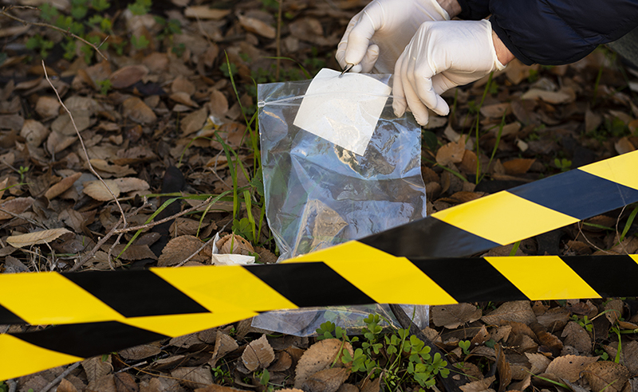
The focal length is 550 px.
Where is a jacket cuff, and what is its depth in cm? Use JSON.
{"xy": [509, 41], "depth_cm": 60.4}
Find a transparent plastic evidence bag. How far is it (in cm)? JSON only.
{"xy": [336, 177], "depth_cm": 59.1}
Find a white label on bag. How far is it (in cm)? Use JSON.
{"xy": [343, 108], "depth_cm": 59.4}
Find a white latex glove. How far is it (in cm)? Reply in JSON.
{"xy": [442, 64], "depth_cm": 59.0}
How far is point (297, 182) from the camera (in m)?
0.588
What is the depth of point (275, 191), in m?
0.592
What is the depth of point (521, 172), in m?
0.759
